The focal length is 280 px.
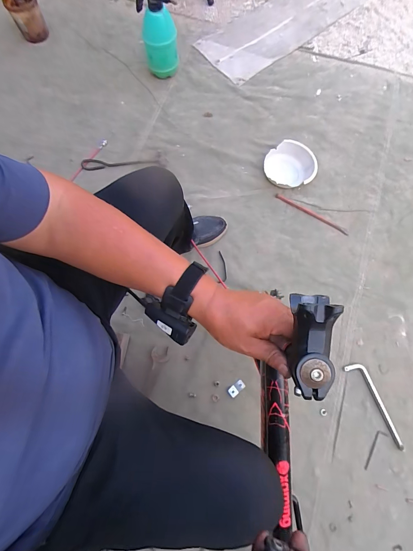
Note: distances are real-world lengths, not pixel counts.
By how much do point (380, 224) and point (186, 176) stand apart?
698 mm

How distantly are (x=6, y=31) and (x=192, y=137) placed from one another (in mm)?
878

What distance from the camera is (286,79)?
1091 mm

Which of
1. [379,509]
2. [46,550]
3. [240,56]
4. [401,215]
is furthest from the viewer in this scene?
[240,56]

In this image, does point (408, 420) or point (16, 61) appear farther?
point (16, 61)

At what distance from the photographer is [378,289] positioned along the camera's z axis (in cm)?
91.0

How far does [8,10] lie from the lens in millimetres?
1038

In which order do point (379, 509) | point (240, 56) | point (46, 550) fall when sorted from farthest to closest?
point (240, 56) → point (379, 509) → point (46, 550)

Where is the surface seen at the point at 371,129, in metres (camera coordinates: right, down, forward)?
(0.613, -0.548, 1.042)

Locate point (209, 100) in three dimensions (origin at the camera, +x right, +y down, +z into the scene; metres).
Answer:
(0.012, -0.687, 1.074)

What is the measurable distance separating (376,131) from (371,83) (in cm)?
23.3

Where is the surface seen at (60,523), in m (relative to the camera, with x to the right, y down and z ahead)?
(-0.178, 0.302, 0.340)

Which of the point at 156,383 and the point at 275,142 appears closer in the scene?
the point at 156,383

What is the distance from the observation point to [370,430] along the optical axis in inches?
31.82

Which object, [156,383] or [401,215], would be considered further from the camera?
[401,215]

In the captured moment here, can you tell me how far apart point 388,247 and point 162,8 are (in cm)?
111.2

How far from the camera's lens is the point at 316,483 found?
761 mm

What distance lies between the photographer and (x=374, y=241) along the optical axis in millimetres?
958

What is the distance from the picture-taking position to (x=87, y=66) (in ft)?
3.854

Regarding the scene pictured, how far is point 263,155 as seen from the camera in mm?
1017

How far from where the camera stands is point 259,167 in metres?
1.004

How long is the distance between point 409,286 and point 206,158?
0.811 m

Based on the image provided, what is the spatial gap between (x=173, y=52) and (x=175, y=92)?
126mm
